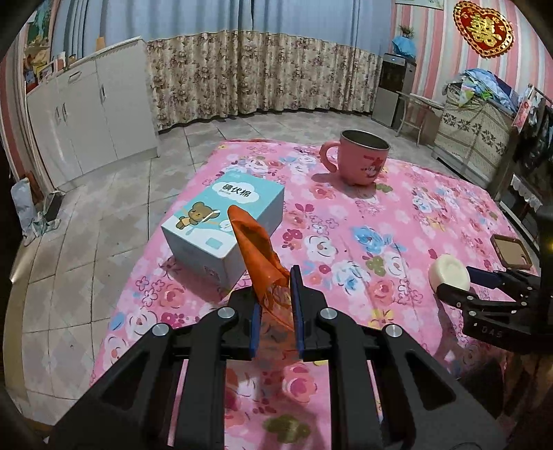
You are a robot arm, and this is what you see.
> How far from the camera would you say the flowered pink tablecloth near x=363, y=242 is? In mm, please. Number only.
224
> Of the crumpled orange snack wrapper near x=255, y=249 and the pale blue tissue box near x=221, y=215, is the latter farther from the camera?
yep
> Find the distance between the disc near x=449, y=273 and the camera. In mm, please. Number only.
167
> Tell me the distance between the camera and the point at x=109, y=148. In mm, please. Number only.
1121
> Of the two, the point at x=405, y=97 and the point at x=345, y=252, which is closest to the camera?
point at x=345, y=252
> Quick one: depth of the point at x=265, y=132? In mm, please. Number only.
1721
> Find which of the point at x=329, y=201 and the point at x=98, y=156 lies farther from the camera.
point at x=98, y=156
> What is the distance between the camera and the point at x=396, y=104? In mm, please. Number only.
2089
